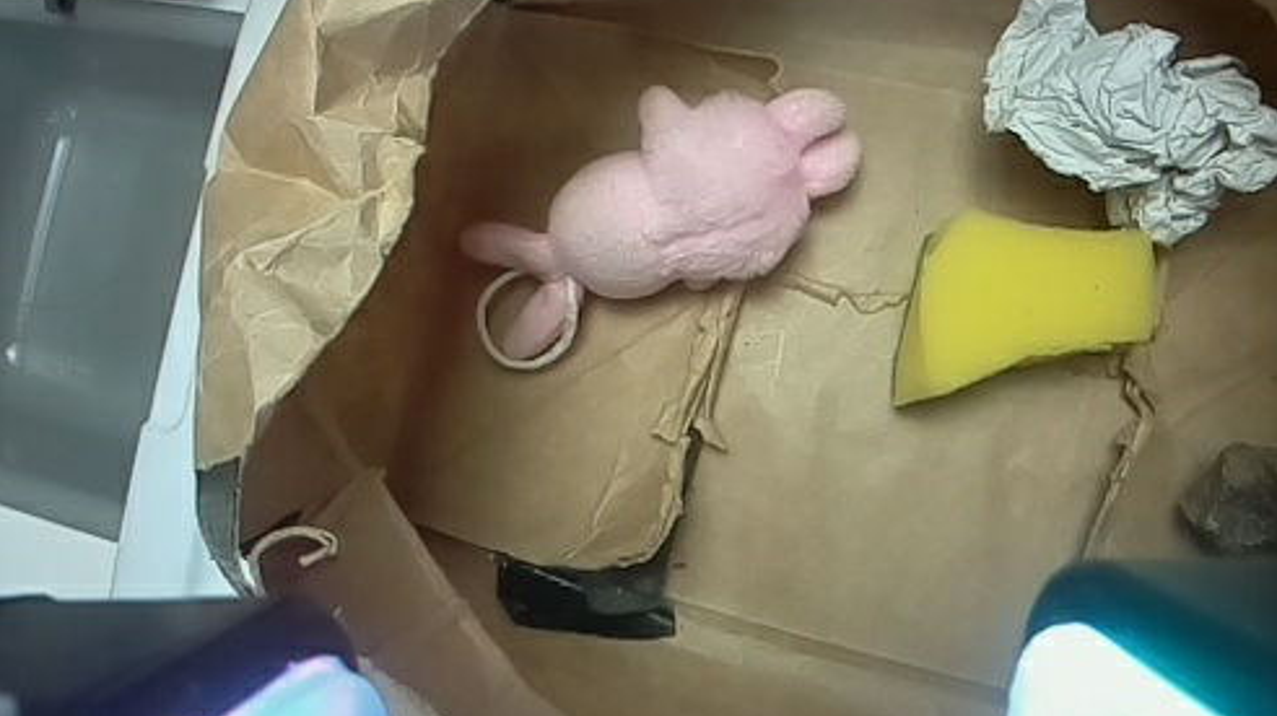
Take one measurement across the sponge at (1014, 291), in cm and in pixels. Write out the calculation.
True span ≈ 3.7 cm
Edge pixels: (993, 213), (1034, 363)
Span in the image = √((1034 − 993)² + (363 − 213)²) = 156 px
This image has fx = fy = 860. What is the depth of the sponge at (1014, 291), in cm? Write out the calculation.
Depth = focal length × true span ÷ span in the image = 860 × 3.7 ÷ 156 = 20.4 cm
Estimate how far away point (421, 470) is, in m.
0.245
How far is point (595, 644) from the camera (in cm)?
22.7
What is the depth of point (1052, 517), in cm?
22.1
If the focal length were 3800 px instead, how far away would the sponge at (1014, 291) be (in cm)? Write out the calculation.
Depth = focal length × true span ÷ span in the image = 3800 × 3.7 ÷ 156 = 90.1 cm
